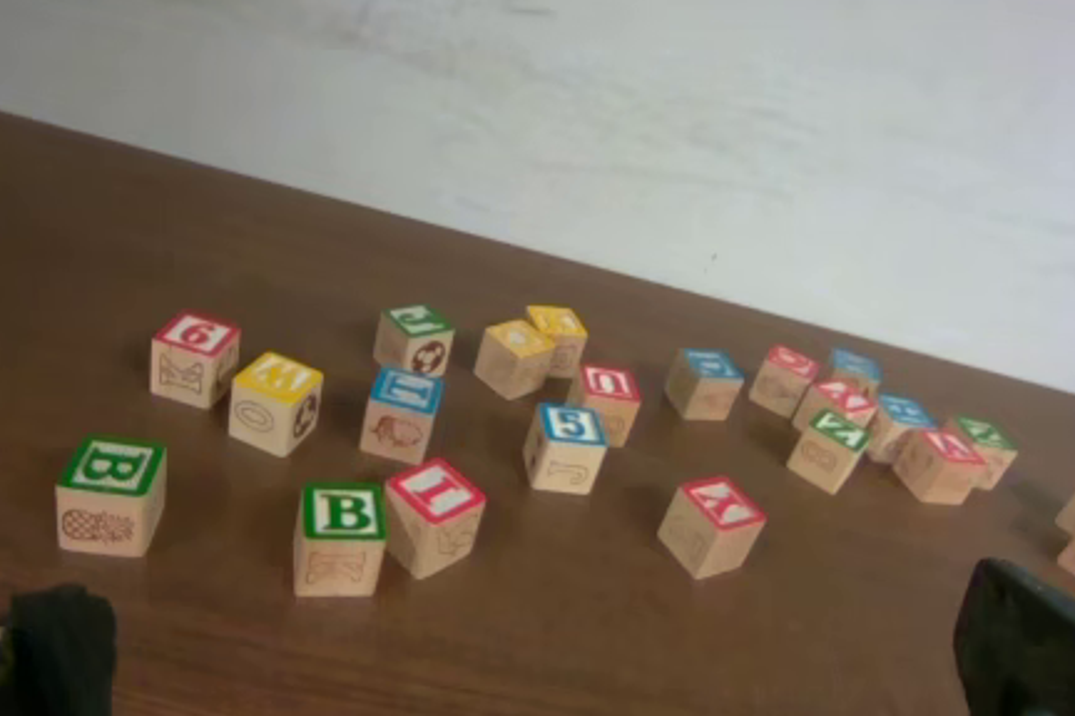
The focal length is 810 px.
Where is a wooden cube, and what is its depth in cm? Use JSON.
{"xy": [197, 341], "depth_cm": 36.8}
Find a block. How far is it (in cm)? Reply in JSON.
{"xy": [115, 476], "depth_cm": 28.6}
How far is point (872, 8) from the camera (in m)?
0.526
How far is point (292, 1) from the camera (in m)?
0.554
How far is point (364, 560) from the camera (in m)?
0.296
